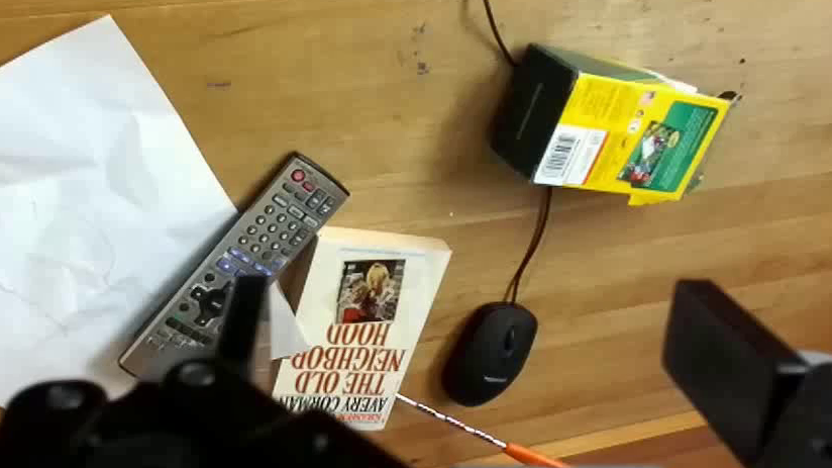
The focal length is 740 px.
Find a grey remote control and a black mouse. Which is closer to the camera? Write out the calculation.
Grey remote control: at (304, 196), depth ~ 48.4 cm
Black mouse: at (493, 348), depth ~ 59.7 cm
Depths: 48.4 < 59.7
Closer to the camera: grey remote control
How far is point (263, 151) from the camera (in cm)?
47.7
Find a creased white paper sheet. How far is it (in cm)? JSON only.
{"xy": [21, 216], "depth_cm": 45.3}
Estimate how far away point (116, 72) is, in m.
0.418
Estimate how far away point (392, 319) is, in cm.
55.8
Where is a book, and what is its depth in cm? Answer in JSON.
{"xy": [376, 272], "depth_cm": 53.1}
